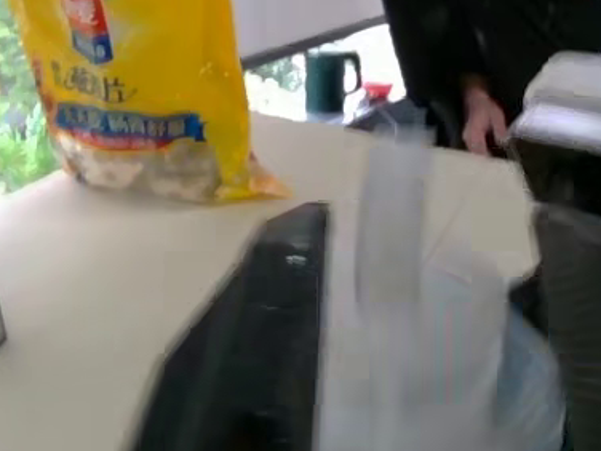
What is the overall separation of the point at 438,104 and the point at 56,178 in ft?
2.14

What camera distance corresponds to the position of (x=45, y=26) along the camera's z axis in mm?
555

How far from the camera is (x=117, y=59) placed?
1.727 ft

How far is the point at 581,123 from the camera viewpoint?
0.14 m

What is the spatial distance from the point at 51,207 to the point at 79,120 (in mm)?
86

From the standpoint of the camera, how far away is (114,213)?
0.59 meters

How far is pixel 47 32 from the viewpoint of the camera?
556 mm

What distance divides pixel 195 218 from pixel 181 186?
33 mm

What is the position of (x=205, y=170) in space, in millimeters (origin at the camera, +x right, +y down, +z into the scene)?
(-85, -51, 584)

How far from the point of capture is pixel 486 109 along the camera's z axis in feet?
3.37

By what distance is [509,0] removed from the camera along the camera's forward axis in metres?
0.96

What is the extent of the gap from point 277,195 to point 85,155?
17.9 cm

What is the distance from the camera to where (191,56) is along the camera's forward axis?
1.751 feet

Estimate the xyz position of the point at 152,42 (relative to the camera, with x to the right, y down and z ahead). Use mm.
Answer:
(-120, -150, 521)

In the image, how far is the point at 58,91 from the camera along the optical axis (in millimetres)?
572

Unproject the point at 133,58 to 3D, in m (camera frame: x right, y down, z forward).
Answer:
(-0.137, -0.138, 0.526)
